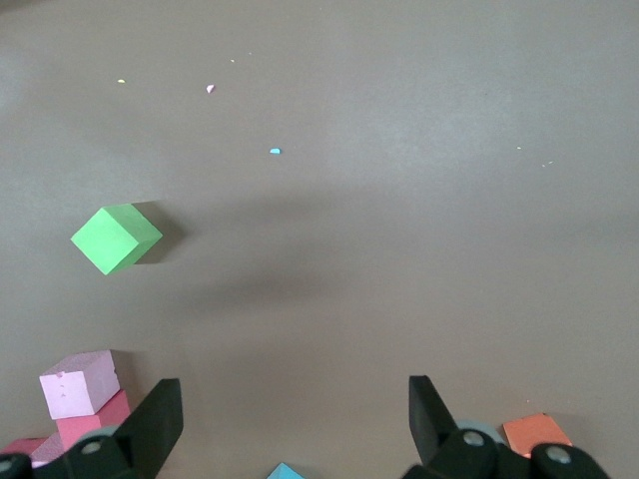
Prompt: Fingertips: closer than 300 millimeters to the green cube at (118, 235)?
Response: no

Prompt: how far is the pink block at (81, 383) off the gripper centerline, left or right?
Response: left by 0.290 meters

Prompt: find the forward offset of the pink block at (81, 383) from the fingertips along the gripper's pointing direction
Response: 0.306 meters

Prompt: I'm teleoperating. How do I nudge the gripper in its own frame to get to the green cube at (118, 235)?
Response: left by 0.221 meters, up by 0.034 meters, forward by 0.286 meters

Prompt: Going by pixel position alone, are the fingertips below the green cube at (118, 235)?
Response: yes

